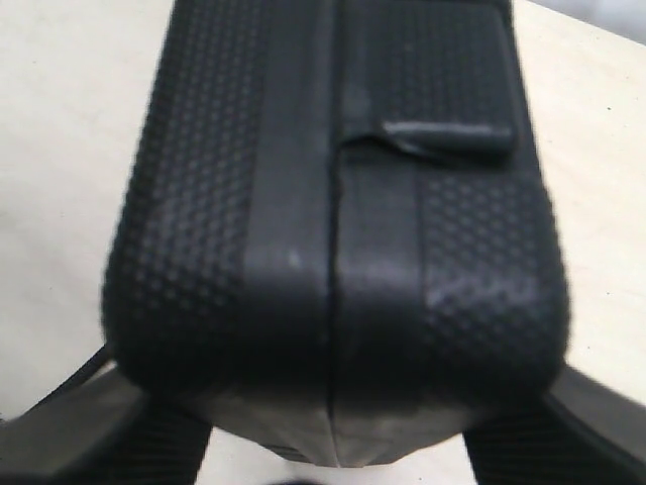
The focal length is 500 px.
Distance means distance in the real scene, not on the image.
Prompt: how far the spot at (x=421, y=459) from the spot at (x=374, y=452)
A rough figure will do. Reply in plain English.
Response: Roughly 16 cm.

Prompt: Report the depth value at the spot at (x=423, y=130). A rough figure will do. Reply in plain English.
Response: Looks like 6 cm.

Prompt: what depth is the spot at (x=421, y=459) at
A rough figure will do. Reply in plain English.
Response: I'd estimate 24 cm.

Prompt: Quick one: depth of the spot at (x=374, y=452)? A rough figure will do. Reply in plain English.
Response: Around 10 cm.

Prompt: Give me the depth of the spot at (x=271, y=130). A rough figure will do. Reply in plain English.
Response: Close to 6 cm.

